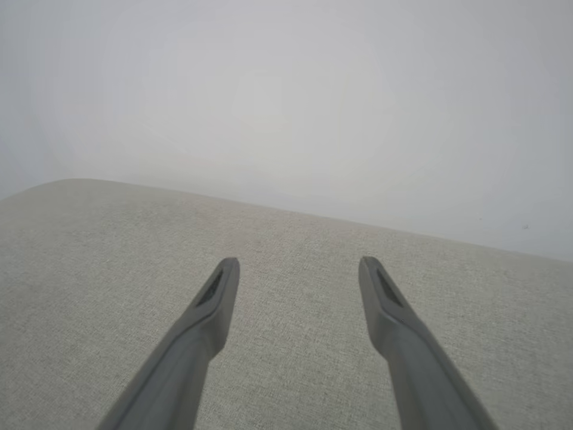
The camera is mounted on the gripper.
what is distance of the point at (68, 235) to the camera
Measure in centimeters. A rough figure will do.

38

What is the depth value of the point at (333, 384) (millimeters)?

199

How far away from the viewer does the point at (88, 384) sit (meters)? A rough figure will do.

0.21

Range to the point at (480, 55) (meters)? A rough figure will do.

0.37

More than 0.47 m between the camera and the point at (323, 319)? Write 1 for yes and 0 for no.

0

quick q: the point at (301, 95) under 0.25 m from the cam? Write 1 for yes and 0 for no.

0

